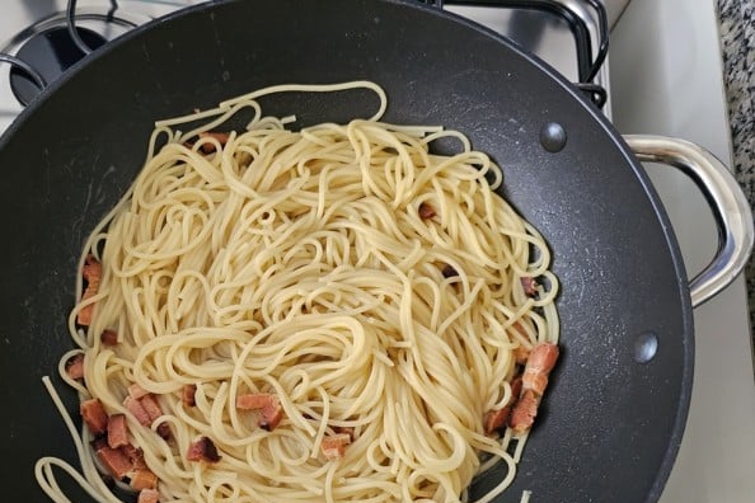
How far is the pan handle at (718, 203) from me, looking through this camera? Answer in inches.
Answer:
About 16.6 in.
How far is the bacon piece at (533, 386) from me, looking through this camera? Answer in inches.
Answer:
About 18.2 in.
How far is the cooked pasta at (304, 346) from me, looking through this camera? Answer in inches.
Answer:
About 18.5 in.
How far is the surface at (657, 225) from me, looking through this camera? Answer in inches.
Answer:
About 16.8 in.
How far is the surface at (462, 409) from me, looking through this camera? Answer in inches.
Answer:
About 18.3 in.
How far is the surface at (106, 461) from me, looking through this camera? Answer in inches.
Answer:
About 18.2 in.
